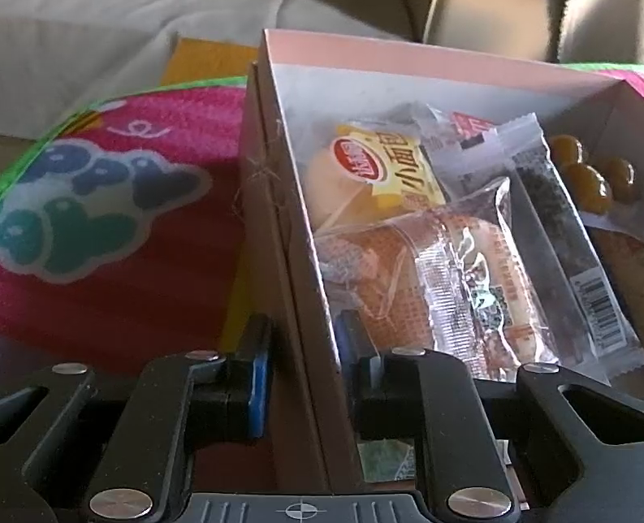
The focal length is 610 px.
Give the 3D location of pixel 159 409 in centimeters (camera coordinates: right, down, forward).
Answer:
(-2.2, 2.1, 8.1)

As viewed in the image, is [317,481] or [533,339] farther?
[533,339]

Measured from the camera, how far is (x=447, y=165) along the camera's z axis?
0.231 meters

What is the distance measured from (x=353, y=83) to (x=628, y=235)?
135mm

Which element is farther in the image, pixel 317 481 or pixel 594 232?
pixel 594 232

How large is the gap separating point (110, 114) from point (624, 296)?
9.84 inches

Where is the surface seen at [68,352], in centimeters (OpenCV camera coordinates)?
(-8.0, 3.1, 18.2)

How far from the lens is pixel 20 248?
20.7 cm

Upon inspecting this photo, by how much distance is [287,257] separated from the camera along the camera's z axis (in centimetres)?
15.7

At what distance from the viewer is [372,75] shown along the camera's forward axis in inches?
9.84

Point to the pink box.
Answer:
(289, 213)

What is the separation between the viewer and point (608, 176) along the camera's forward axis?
248 millimetres

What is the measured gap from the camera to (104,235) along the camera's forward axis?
22.2 centimetres

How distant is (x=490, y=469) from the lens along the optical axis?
6.9cm

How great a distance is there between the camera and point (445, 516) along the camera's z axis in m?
0.062

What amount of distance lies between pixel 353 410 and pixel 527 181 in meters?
0.145

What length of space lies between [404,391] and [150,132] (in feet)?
0.699
